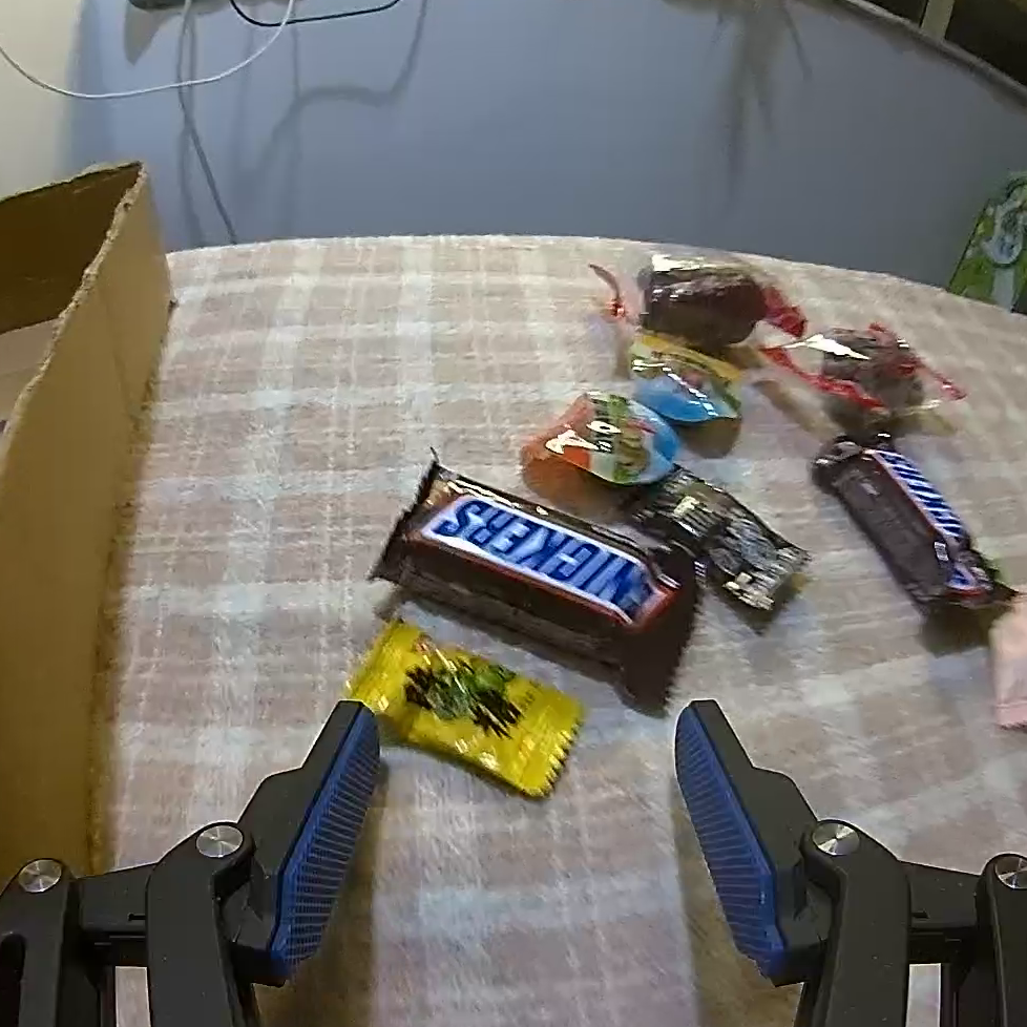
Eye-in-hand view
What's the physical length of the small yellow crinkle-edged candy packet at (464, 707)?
4.7 centimeters

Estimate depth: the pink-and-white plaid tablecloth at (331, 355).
21.2 centimeters

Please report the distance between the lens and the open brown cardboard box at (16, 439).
9.1 centimeters

